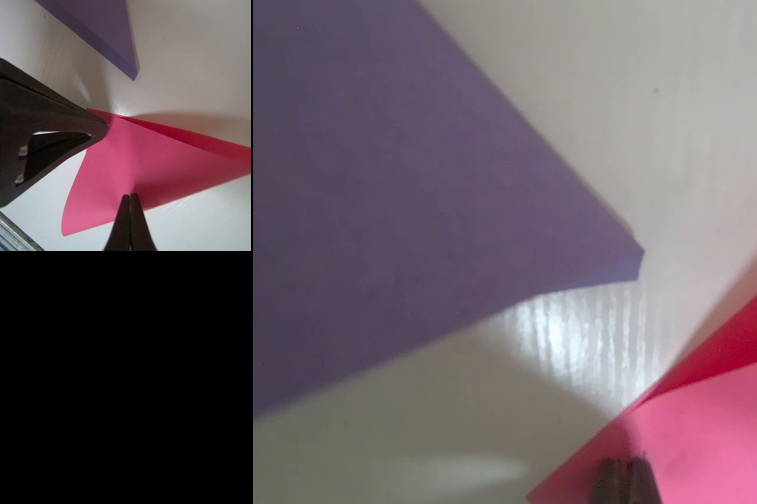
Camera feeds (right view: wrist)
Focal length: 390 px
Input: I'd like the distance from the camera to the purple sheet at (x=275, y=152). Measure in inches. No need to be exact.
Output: It's about 2in away.
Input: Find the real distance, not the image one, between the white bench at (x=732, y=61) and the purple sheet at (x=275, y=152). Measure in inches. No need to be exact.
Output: approx 3in
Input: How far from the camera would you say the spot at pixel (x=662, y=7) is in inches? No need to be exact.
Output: 2in.
